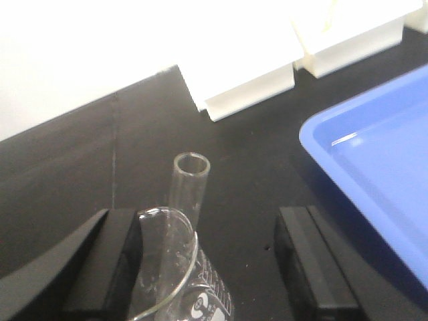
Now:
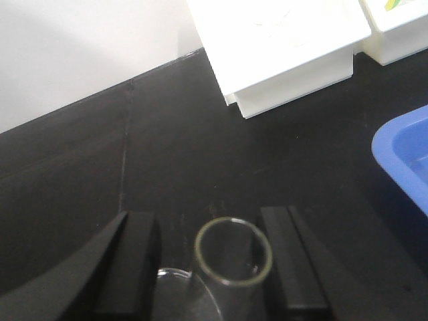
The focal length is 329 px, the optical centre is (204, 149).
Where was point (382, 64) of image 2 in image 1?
[317, 77]
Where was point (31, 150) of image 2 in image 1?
[28, 155]
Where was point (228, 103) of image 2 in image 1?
[199, 110]
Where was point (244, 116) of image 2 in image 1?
[212, 120]
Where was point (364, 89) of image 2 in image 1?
[302, 97]
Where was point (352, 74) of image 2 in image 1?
[294, 85]
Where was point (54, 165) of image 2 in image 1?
[51, 166]
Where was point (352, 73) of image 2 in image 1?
[294, 84]
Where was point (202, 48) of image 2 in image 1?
[176, 65]
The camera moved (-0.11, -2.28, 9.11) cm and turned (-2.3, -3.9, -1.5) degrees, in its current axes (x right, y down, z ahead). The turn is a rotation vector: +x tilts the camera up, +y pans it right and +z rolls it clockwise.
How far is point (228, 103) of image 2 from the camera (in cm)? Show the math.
Same point in image 1: (199, 110)
Lens distortion: small
With the camera's turn undone = (199, 110) rotated by (2.3, 3.9, 1.5) degrees = (223, 97)
Parallax in y = 97 - 103 = -6 px, too small to triangulate
Depth ≈ 41.7 cm
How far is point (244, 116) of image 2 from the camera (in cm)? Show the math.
Same point in image 1: (212, 120)
Lens distortion: small
With the camera's turn undone = (212, 120) rotated by (2.3, 3.9, 1.5) degrees = (236, 107)
Parallax in y = 107 - 116 = -9 px, too small to triangulate
Depth ≈ 37.8 cm
